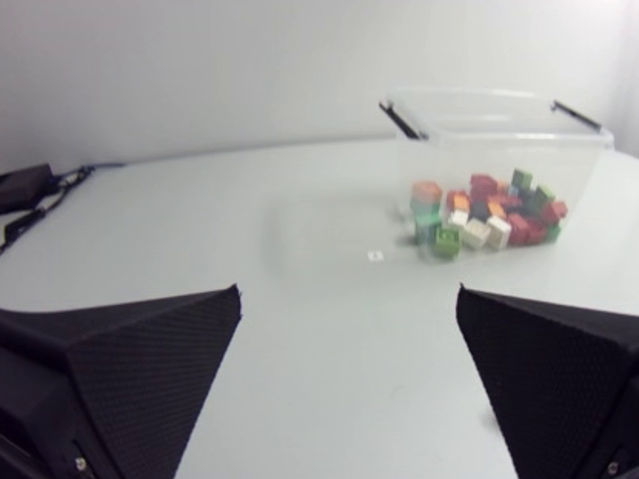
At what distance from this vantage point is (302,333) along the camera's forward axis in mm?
353

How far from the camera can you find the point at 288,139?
73.0 cm

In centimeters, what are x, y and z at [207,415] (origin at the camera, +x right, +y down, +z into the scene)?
(-10.3, 16.0, 27.7)

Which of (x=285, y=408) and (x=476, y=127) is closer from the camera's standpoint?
(x=285, y=408)

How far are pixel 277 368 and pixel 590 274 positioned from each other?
42.2cm

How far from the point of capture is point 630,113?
77.3 cm

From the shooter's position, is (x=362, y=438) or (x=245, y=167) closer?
(x=362, y=438)

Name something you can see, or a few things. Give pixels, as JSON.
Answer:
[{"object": "container", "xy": [487, 131]}]

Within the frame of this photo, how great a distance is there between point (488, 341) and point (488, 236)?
1.212ft

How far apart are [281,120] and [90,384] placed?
28.18 inches

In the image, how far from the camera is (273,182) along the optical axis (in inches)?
23.90

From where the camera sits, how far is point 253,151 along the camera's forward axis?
72.2cm

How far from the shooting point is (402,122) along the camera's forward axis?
1.206 ft

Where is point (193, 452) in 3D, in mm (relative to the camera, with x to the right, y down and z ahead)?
(-111, 184, 247)

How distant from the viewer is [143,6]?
50.6cm

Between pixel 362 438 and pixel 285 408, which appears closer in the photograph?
pixel 362 438

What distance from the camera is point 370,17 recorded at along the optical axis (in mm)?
585

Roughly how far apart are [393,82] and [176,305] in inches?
28.42
